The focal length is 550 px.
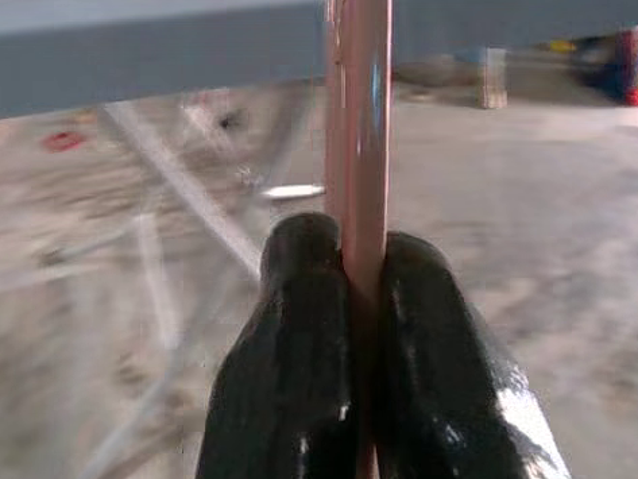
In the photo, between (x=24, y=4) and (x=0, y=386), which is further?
(x=0, y=386)

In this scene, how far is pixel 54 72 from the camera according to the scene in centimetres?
24.8

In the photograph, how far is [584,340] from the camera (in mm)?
1000

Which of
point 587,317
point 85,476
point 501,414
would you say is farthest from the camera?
point 587,317

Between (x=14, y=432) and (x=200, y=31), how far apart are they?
83.9 centimetres

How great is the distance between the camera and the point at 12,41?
0.765 ft

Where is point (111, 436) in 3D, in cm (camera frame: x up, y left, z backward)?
(-29.1, 30.8, -81.8)

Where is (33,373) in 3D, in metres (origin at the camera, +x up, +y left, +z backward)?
(-0.224, 0.481, -0.922)

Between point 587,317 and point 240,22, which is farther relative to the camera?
point 587,317

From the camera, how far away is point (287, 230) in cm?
8.2

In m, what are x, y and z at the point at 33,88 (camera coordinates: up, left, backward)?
(0.071, 0.134, -0.250)

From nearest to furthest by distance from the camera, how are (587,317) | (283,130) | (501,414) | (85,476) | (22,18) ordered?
(501,414) < (22,18) < (283,130) < (85,476) < (587,317)

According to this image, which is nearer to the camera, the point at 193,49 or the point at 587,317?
the point at 193,49

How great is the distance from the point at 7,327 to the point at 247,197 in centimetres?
60.1

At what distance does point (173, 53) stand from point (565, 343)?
3.079 ft

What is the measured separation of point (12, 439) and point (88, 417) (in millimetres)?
114

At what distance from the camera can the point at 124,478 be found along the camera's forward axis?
82.3cm

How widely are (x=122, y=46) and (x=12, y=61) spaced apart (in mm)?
47

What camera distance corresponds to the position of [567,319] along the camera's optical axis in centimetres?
103.6

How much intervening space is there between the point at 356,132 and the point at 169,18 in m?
0.214

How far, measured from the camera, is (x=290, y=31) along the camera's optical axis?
0.910 ft

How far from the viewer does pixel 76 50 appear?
0.244 m

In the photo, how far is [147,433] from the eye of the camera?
0.861 meters
